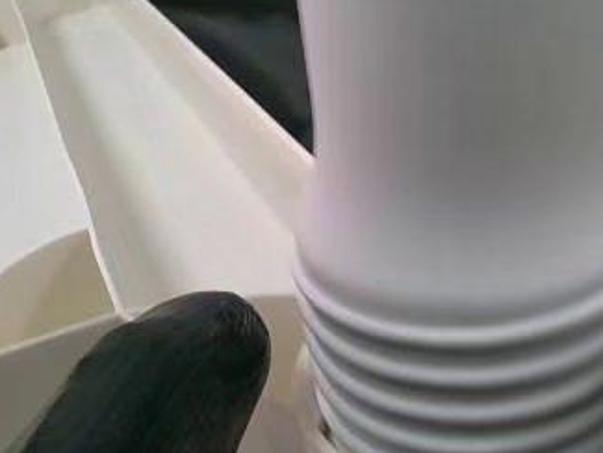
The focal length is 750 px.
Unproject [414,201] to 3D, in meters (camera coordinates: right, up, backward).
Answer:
(0.012, 0.003, -0.080)

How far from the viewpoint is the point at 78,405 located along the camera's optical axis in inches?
2.74

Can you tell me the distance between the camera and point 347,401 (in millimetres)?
95

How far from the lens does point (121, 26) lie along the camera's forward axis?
1.283 feet

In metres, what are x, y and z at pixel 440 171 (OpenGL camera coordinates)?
(0.014, 0.006, -0.077)

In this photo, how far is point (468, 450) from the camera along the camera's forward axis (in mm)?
88

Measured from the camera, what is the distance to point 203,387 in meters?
0.079

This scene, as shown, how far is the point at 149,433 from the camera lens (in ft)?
0.222

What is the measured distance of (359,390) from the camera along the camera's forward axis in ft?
0.303

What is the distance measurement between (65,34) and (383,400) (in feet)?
1.144

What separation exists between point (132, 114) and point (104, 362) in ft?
0.768

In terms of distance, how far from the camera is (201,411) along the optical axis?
7.9 centimetres

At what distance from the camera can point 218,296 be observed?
90 mm

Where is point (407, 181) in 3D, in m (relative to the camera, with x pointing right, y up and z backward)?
(0.011, 0.005, -0.079)
